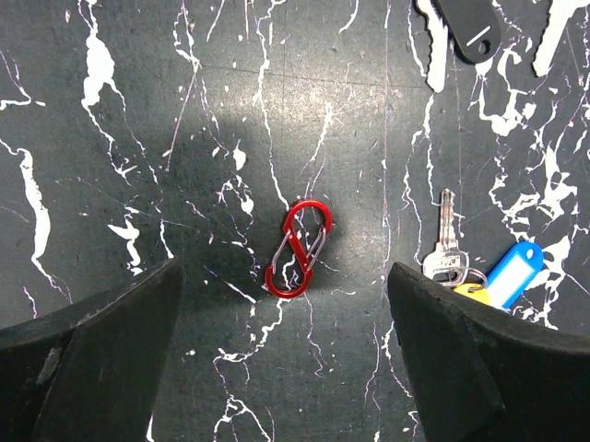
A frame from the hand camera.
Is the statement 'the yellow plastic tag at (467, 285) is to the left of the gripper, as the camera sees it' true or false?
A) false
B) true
A
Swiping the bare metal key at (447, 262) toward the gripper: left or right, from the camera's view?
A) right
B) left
B
